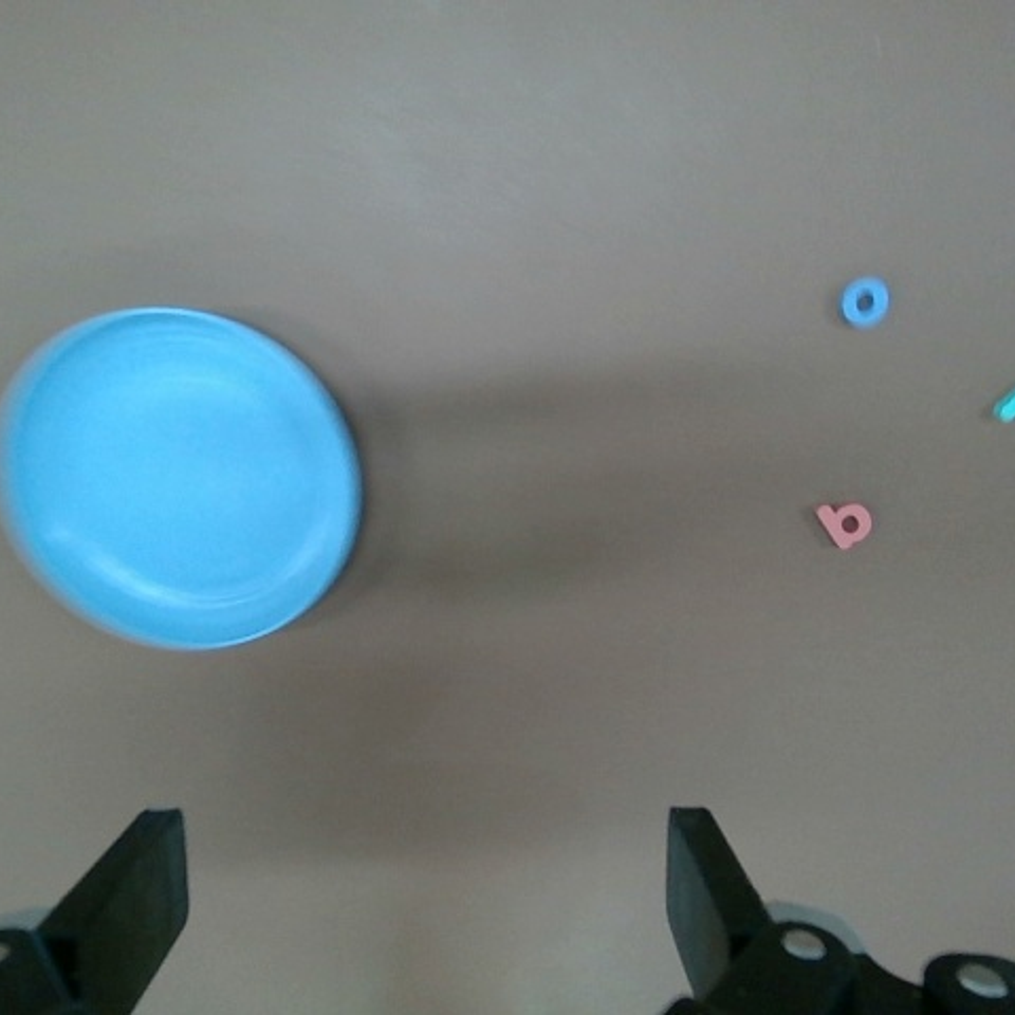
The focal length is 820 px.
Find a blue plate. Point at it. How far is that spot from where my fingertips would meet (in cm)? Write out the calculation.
Where the fingertips would meet: at (428, 826), depth: about 16.4 cm
Blue plate: at (180, 470), depth: about 46.9 cm
Ahead = object depth - fingertip depth = 46.9 - 16.4 = 30.5 cm
Right of the fingertips: about -16.1 cm
Down from the fingertips: about -8.9 cm
Straight-line distance = sqrt(ahead^2 + right^2 + down^2) = sqrt(30.5^2 + (-16.1)^2 + (-8.9)^2) = 35.6 cm
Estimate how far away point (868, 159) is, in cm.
42.6
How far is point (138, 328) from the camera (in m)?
0.44
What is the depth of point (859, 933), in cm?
58.1
